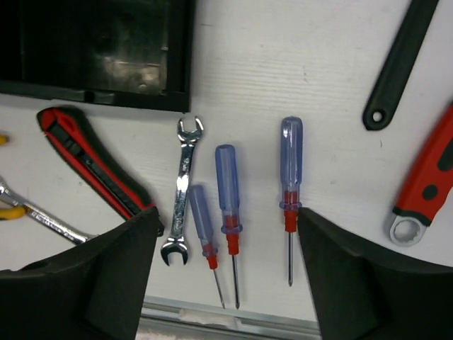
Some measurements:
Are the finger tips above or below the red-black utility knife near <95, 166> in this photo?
below
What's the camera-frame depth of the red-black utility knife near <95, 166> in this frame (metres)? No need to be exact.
0.26 metres
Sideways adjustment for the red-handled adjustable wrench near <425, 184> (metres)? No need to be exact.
right by 0.17 metres
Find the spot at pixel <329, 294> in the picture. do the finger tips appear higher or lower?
higher
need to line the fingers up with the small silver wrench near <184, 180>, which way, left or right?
left
